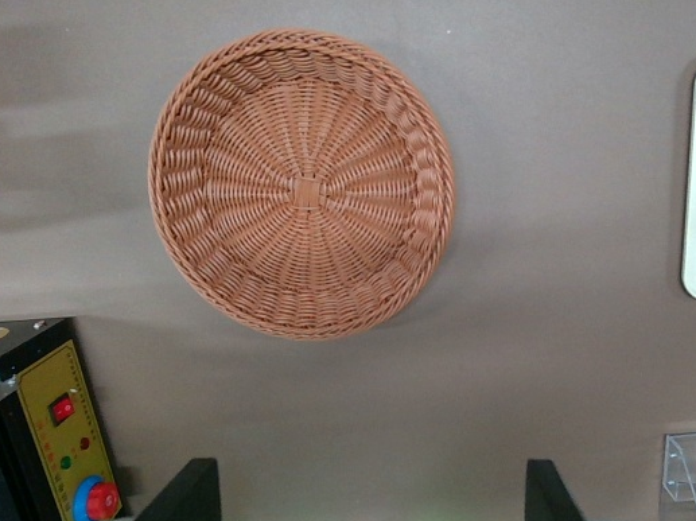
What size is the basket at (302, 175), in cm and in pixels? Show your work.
Physical size ≈ 29.2 cm
Edges: (302, 30), (302, 338)
Apparent size = 338 − 30 = 308 px
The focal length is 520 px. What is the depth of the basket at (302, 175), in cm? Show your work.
Distance = focal length × physical size / apparent size = 520 × 29.2 / 308 = 49.3 cm
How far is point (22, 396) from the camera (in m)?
0.503
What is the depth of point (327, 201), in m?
0.541
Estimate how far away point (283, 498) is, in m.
0.675
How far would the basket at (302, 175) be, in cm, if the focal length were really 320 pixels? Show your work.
Distance = focal length × physical size / apparent size = 320 × 29.2 / 308 = 30.3 cm
